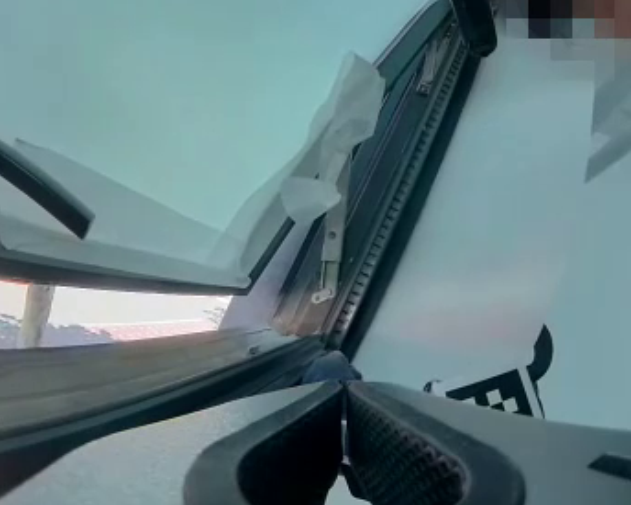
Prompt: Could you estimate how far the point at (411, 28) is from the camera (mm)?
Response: 422

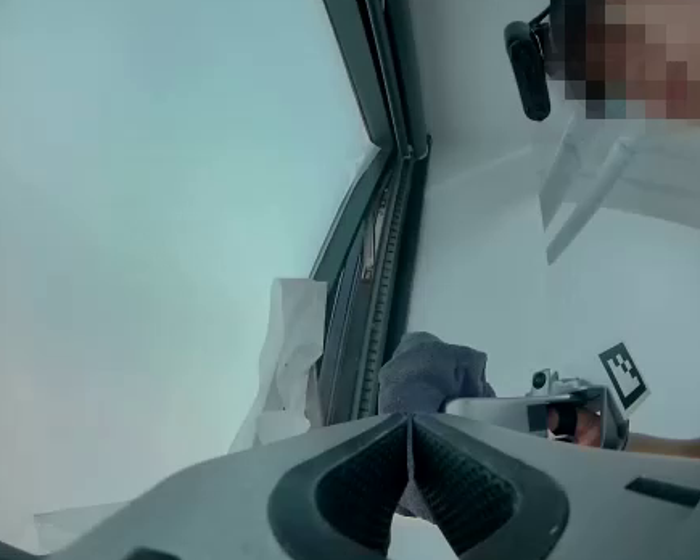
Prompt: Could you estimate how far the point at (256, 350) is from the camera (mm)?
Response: 355

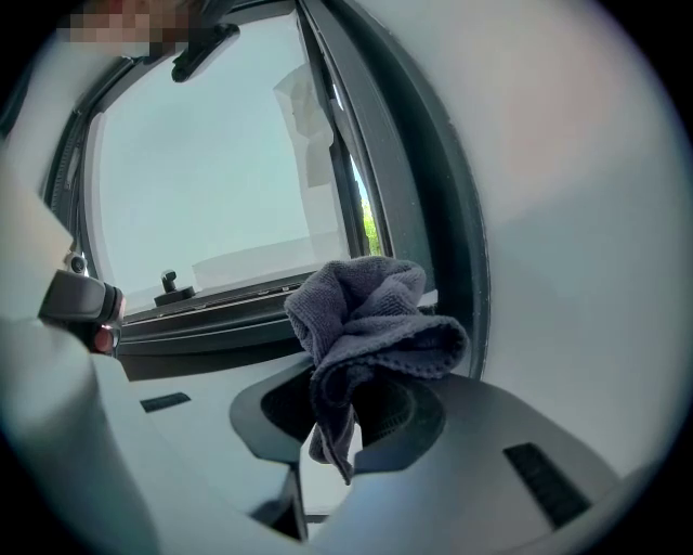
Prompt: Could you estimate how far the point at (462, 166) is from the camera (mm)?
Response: 86

